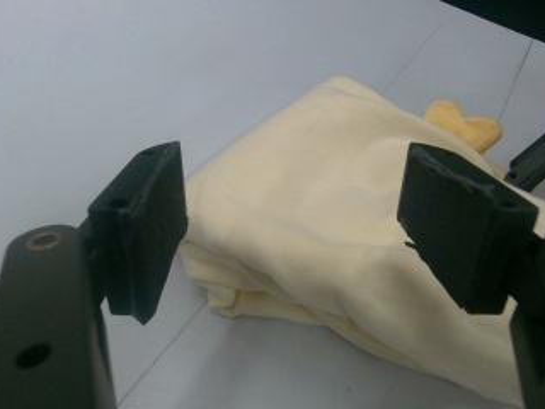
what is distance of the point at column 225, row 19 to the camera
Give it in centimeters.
Somewhere near 33.5cm.
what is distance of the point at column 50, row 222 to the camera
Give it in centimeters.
Somewhere near 19.0cm.
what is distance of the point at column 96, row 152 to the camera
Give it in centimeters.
Somewhere near 22.2cm.
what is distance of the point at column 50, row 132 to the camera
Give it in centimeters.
Somewhere near 22.6cm.
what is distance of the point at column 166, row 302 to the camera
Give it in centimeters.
Somewhere near 17.6cm.
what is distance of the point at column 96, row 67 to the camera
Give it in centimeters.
Somewhere near 26.8cm.
